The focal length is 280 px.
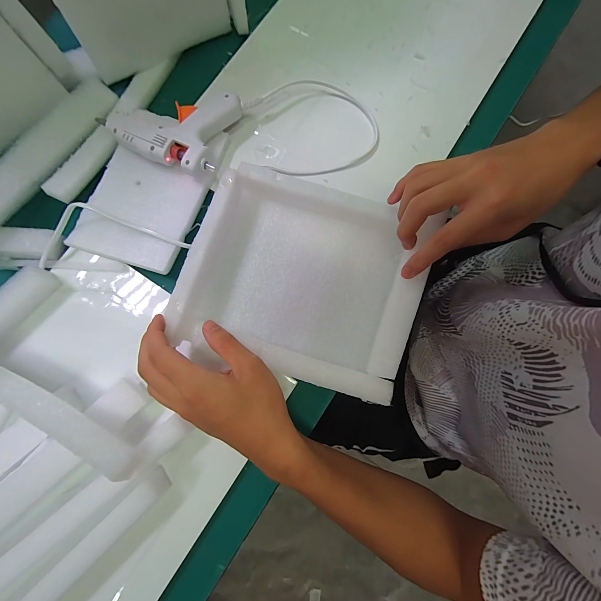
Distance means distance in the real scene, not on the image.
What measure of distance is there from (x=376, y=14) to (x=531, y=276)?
0.389 m

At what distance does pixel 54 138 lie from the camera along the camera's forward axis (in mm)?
330

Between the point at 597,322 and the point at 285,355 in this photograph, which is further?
the point at 285,355

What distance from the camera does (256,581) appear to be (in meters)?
0.947

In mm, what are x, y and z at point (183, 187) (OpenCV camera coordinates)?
(-132, -127, 320)

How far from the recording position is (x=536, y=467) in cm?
22.0

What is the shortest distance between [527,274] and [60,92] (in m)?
0.568

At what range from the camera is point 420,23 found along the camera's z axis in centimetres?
37.6

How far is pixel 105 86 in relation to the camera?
348 mm

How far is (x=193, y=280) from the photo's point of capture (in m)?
0.261

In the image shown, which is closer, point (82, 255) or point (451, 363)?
point (82, 255)

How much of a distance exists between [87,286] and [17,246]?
9.1cm

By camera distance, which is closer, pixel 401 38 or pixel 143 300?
pixel 143 300

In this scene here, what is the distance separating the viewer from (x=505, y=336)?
0.819ft

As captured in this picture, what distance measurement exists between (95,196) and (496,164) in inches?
15.34

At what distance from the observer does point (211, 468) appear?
29.0 cm

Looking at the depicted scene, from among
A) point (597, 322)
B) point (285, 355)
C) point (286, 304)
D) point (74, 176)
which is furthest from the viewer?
point (74, 176)

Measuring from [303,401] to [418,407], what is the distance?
196 mm

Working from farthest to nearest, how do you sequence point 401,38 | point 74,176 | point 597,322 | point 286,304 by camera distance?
point 401,38
point 74,176
point 286,304
point 597,322

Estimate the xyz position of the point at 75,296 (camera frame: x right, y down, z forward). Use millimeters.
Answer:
(-250, -5, 316)

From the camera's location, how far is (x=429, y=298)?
39.3 cm

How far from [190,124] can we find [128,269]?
0.570ft

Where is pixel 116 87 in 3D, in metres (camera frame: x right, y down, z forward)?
(-0.234, -0.270, 0.362)
